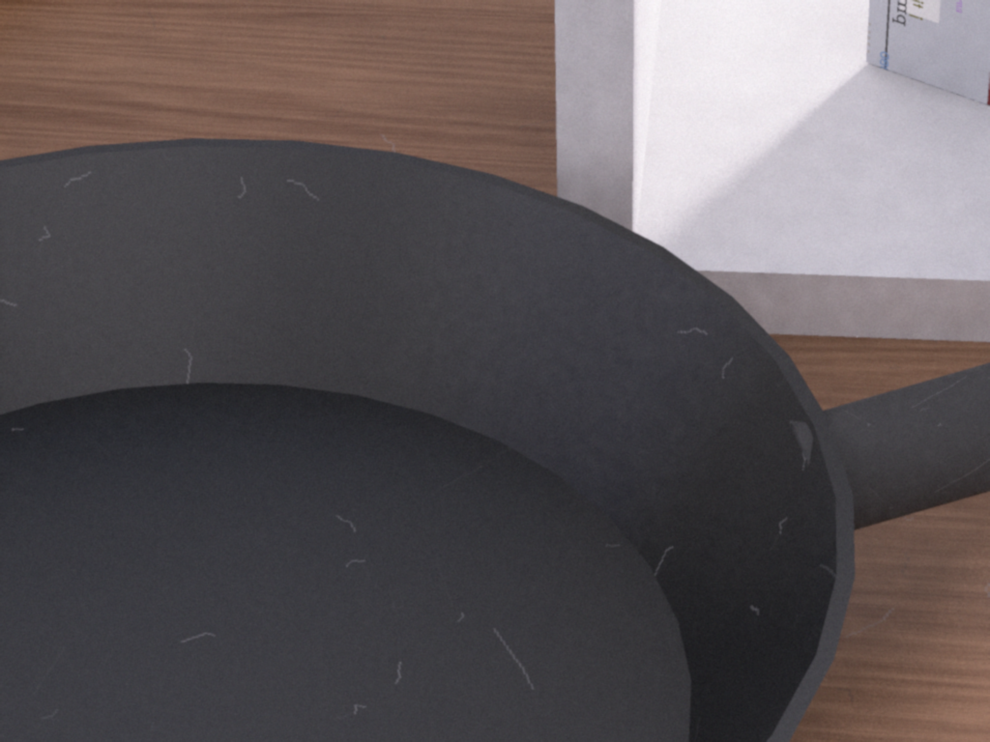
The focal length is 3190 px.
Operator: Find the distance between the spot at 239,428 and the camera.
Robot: 0.630 m
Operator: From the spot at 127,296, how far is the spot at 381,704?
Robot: 0.119 m
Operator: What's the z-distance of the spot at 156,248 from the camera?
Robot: 0.639 m
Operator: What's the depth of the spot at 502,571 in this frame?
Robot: 0.593 m
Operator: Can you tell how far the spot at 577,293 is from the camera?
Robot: 0.614 m
